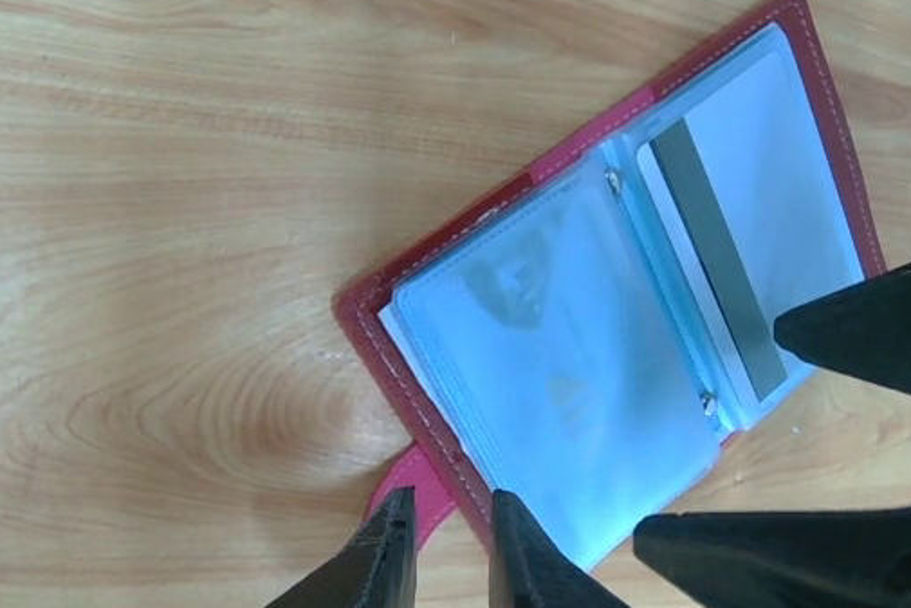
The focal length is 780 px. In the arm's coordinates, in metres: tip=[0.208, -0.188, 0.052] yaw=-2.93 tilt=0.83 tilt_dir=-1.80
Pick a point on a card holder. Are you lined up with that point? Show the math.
Card holder: at (563, 329)
Where the gripper would land if lowered vertically: (369, 455)
Error right in the picture: about 0.048 m
Error up in the picture: about 0.031 m
Picture right, in the arm's axes = (cos(yaw), sin(yaw)) = (cos(-2.93), sin(-2.93)) = (-0.978, -0.210)
Picture up, in the arm's axes = (-sin(yaw), cos(yaw)) = (0.210, -0.978)
Move = error right * picture right + error up * picture up = 0.048 * (-0.978, -0.210) + 0.031 * (0.210, -0.978) = (-0.040, -0.040) m
Goal = tip + move = (0.208, -0.188) + (-0.040, -0.040) = (0.168, -0.228) m
Distance to move = sqrt((-0.040)^2 + (-0.040)^2) = 0.057 m
Lined up (within 0.02 m)? 0.057 >= 0.02, so no
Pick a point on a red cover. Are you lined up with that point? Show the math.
Red cover: at (367, 296)
Where the gripper would land if lowered vertically: (369, 455)
Error right in the picture: about -0.001 m
Error up in the picture: about 0.038 m
Picture right, in the arm's axes = (cos(yaw), sin(yaw)) = (cos(-2.93), sin(-2.93)) = (-0.978, -0.210)
Picture up, in the arm's axes = (-sin(yaw), cos(yaw)) = (0.210, -0.978)
Move = error right * picture right + error up * picture up = -0.001 * (-0.978, -0.210) + 0.038 * (0.210, -0.978) = (0.009, -0.037) m
Goal = tip + move = (0.208, -0.188) + (0.009, -0.037) = (0.217, -0.225) m
Distance to move = sqrt(0.009^2 + (-0.037)^2) = 0.038 m
Lined up (within 0.02 m)? 0.038 >= 0.02, so no
